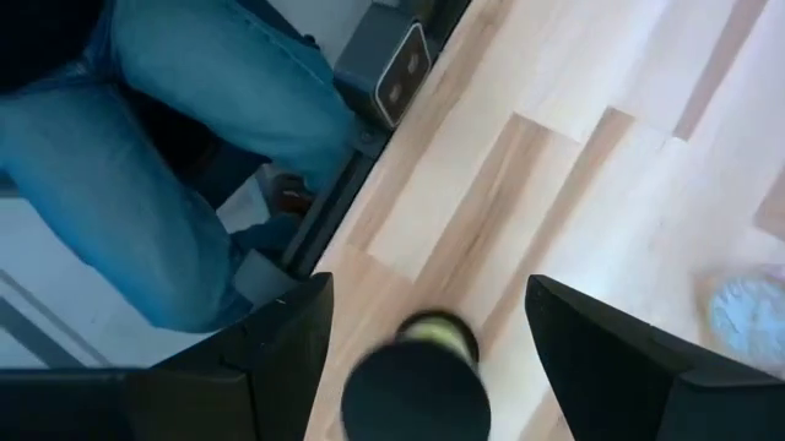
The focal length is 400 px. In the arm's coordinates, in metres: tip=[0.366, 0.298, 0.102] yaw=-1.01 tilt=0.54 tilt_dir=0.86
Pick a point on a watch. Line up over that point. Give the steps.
Watch: at (742, 308)
Where the gripper would land: (449, 288)
Error right in the picture ≈ 0.134 m
Error up in the picture ≈ -0.009 m
Picture right, in the arm's axes = (cos(yaw), sin(yaw)) = (cos(-1.01), sin(-1.01)) = (0.532, -0.847)
Picture up, in the arm's axes = (-sin(yaw), cos(yaw)) = (0.847, 0.532)
Move = error right × picture right + error up × picture up = 0.134 × (0.532, -0.847) + (-0.009) × (0.847, 0.532) = (0.064, -0.118) m
New position = tip + move = (0.366, 0.298) + (0.064, -0.118) = (0.430, 0.180) m
Length of the move = √(0.064² + (-0.118)²) = 0.134 m
Lined up before the move (within 0.02 m)? 0.134 ≥ 0.02, so no
